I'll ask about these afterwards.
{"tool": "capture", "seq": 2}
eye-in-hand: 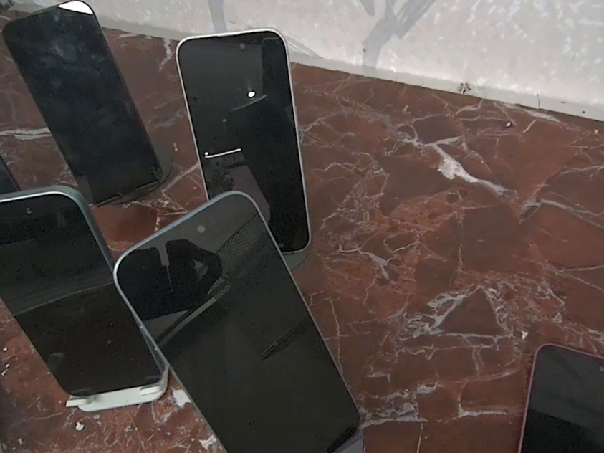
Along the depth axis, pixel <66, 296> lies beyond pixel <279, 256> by 0.063 metres.
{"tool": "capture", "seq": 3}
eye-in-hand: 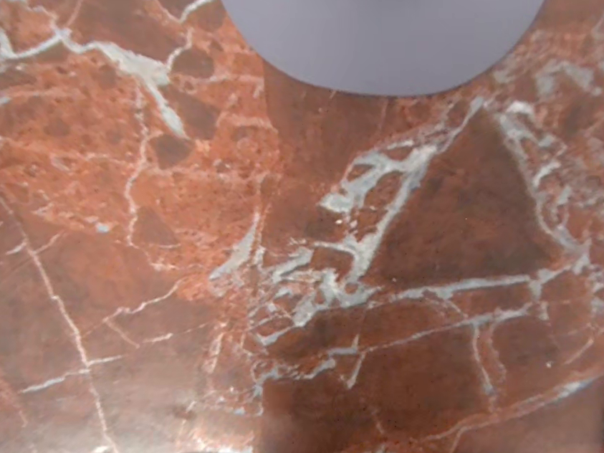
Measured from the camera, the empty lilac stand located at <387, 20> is 0.117 metres away.
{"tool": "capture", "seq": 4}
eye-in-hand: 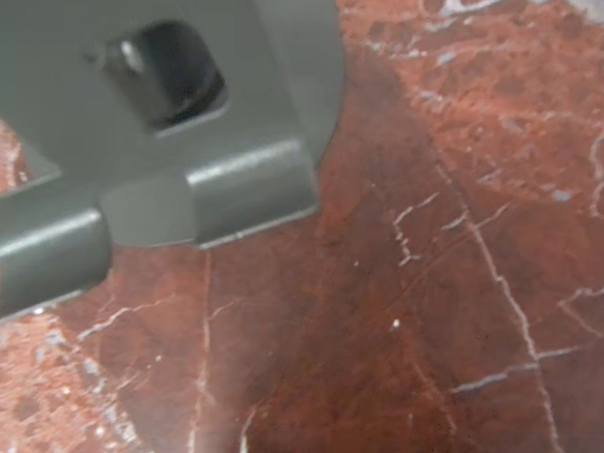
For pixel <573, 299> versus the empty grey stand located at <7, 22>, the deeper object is pixel <573, 299>.
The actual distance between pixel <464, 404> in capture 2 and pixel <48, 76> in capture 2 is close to 0.405 metres.
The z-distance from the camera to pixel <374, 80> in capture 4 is 0.113 metres.
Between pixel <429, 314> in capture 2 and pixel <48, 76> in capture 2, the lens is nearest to pixel <429, 314> in capture 2.
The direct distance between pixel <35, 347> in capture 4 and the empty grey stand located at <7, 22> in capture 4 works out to 0.089 metres.
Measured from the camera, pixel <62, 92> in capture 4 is 0.067 metres away.
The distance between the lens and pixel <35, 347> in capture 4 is 0.124 metres.
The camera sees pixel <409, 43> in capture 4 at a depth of 0.113 metres.
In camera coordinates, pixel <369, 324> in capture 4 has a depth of 0.109 metres.
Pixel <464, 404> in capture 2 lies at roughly 0.318 metres from the camera.
